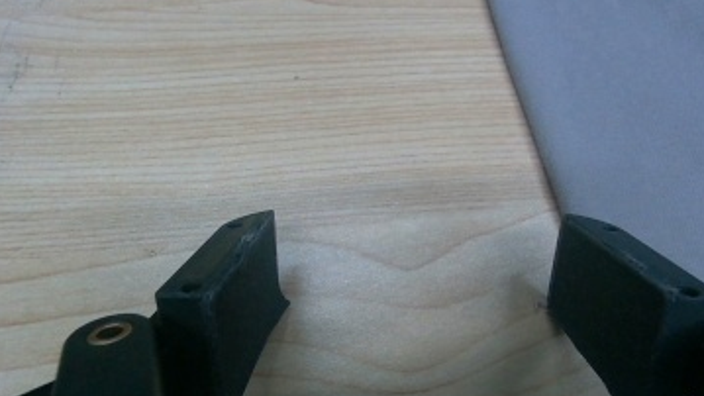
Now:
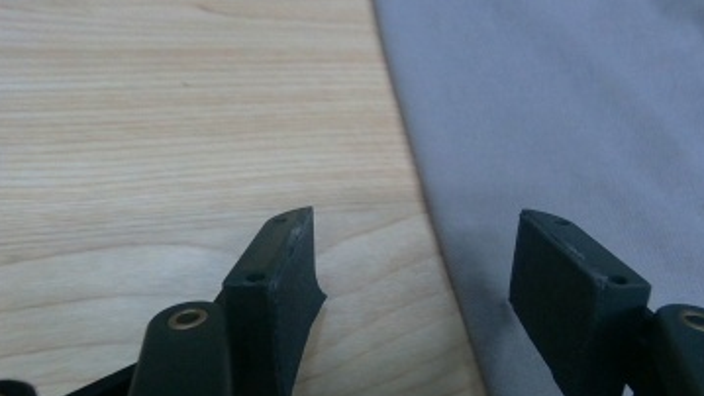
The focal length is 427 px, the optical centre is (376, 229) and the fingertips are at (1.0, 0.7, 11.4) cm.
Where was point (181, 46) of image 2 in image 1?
[290, 38]
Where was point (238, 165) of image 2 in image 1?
[354, 160]
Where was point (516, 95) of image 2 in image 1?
[649, 79]
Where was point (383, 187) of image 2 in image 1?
[505, 182]
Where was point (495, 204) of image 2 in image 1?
[632, 200]
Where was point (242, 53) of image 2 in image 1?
[350, 44]
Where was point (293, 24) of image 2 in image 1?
[400, 11]
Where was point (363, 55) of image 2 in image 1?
[476, 41]
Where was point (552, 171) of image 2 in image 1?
[696, 164]
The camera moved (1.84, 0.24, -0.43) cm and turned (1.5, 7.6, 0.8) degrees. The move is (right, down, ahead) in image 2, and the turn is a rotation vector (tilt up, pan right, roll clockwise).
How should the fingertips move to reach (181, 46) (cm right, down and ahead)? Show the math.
Match in image 1: (290, 38)
Lens distortion: small
Without the rotation = (290, 38) rotated by (-1.5, -7.6, -0.8) degrees = (228, 46)
Parallax in x = 228 − 181 = 47 px
Pixels from centre = 228 − 376 = -148 px
Depth = (focal length × move right − pixels from centre × move ahead) / parallax = (427 × 1.84 − (-148) × (-0.43)) / 47 = (785.68 − 63.64) / 47 = 722.04 / 47 = 15.4 cm
Right of the camera = (x − centre x) × depth / focal length = (181 − 376) × 15.4 / 427 = -7.0 cm
Down from the camera = (y − centre y) × depth / focal length = (46 − 229) × 15.4 / 427 = -6.6 cm
From the fingertips = (right, down, depth) − fingertips = (-7.0, -6.6, 15.4) − (1.0, 0.7, 11.4) = (-8.0, -7.3, 4.0) cm
Between the fingers? no
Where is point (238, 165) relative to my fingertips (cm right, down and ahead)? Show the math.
Match in image 1: (354, 160)
Lens distortion: small
Without the rotation = (354, 160) rotated by (-1.5, -7.6, -0.8) degrees = (296, 171)
Parallax in x = 296 − 238 = 58 px
Pixels from centre = 296 − 376 = -80 px
Depth = (focal length × move right − pixels from centre × move ahead) / parallax = (427 × 1.84 − (-80) × (-0.43)) / 58 = (785.68 − 34.4) / 58 = 751.28 / 58 = 13.0 cm
Right of the camera = (x − centre x) × depth / focal length = (238 − 376) × 13.0 / 427 = -4.2 cm
Down from the camera = (y − centre y) × depth / focal length = (165 − 229) × 13.0 / 427 = -1.9 cm
From the fingertips = (right, down, depth) − fingertips = (-4.2, -1.9, 13.0) − (1.0, 0.7, 11.4) = (-5.2, -2.6, 1.6) cm
Between the fingers? no
